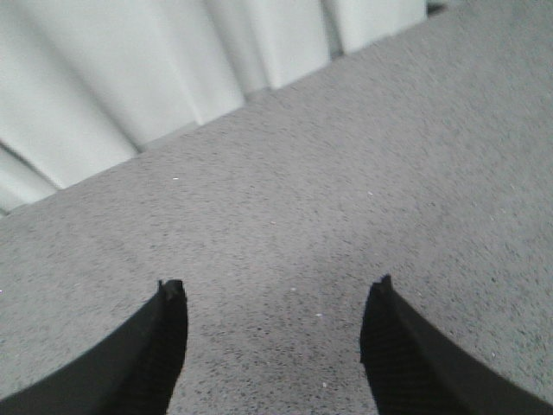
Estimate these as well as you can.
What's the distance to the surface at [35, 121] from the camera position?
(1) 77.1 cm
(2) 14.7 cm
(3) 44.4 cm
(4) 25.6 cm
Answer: (3)
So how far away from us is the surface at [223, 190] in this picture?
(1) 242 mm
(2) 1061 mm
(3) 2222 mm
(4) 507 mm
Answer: (4)
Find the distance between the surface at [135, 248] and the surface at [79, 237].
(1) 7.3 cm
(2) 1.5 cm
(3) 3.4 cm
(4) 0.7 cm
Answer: (1)
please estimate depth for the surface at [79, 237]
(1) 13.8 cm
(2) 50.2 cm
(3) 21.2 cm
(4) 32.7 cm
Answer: (2)
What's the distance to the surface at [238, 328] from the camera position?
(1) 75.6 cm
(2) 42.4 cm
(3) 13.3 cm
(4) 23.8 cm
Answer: (2)
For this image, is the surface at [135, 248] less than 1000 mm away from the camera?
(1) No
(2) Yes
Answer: (2)
